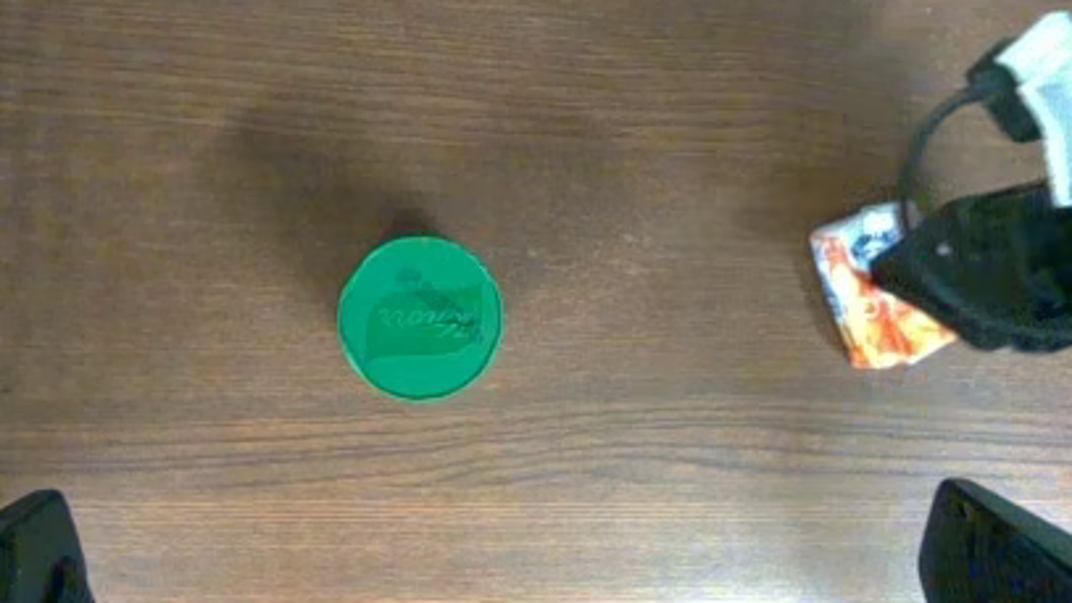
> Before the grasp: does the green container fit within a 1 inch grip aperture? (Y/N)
N
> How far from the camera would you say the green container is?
13.4 inches
